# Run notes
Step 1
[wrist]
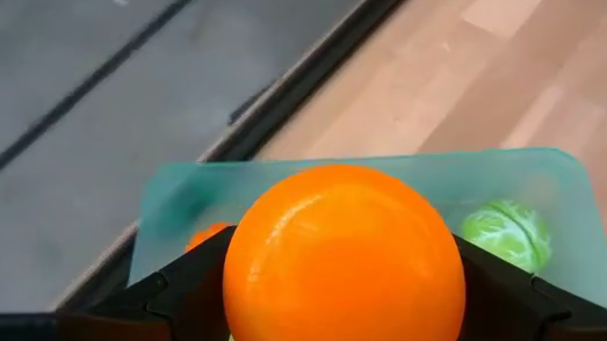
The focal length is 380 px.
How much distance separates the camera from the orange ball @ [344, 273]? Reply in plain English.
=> It's 65 millimetres away.
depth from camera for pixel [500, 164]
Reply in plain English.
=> Around 227 millimetres.
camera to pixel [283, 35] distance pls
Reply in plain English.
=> I'd say 1535 millimetres.
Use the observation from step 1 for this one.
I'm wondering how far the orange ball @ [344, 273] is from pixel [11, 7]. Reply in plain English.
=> About 2463 millimetres, straight-line.
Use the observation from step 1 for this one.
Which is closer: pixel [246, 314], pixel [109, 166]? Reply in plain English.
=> It's pixel [246, 314].
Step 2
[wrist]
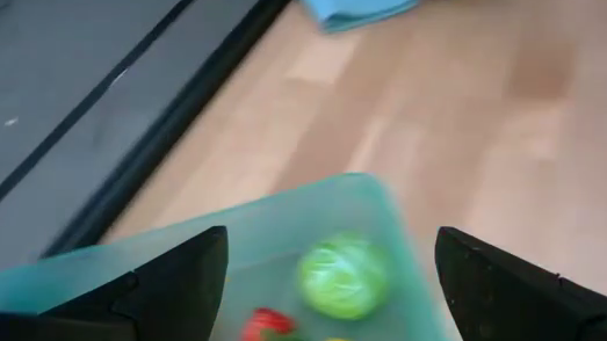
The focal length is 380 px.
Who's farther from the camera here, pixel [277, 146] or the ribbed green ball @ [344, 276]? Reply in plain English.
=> That's pixel [277, 146].
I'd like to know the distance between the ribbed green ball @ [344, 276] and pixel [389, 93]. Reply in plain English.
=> Estimated: 190 millimetres.
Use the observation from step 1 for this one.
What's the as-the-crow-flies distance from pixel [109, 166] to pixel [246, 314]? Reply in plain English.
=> The distance is about 1494 millimetres.
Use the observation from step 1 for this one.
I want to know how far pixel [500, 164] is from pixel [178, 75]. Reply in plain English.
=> 1484 millimetres or so.
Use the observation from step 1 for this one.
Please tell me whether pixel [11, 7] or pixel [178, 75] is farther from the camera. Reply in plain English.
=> It's pixel [11, 7].
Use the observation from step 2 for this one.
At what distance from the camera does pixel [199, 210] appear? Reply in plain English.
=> Looks like 286 millimetres.
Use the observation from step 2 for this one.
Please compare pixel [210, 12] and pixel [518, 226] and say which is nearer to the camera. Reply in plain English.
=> It looks like pixel [518, 226] is nearer.
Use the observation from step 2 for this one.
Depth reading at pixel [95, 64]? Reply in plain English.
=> Approximately 1842 millimetres.
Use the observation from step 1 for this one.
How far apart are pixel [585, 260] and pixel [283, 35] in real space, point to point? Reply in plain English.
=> Around 1483 millimetres, point to point.
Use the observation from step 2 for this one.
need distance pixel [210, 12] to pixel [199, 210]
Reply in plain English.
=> roughly 1940 millimetres
